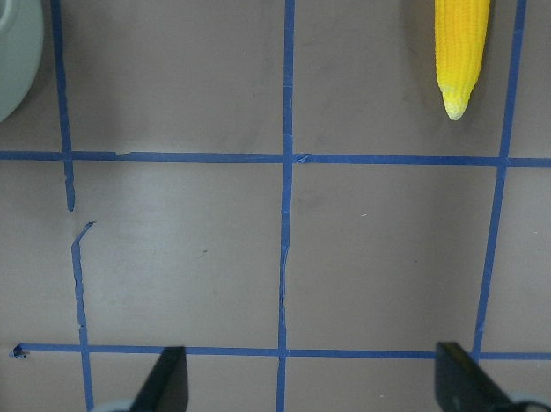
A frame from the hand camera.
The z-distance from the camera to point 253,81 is 43.3 cm.
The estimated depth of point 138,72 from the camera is 43.3 cm.
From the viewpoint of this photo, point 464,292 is 48.2 cm away.
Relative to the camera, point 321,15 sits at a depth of 41.8 cm.
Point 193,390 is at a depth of 51.7 cm.
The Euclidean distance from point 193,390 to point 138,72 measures 38.7 cm.
